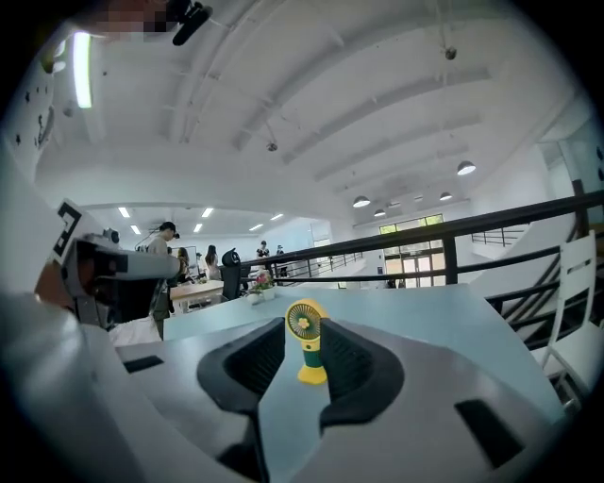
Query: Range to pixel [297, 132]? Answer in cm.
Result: 254.1 cm
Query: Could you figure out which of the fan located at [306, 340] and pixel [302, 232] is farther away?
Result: Pixel [302, 232]
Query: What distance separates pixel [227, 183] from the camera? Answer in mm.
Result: 2464 mm
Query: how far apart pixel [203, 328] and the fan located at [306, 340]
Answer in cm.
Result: 49.1 cm
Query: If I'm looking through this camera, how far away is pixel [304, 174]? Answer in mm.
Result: 4077 mm
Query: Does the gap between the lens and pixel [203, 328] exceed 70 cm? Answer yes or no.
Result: No
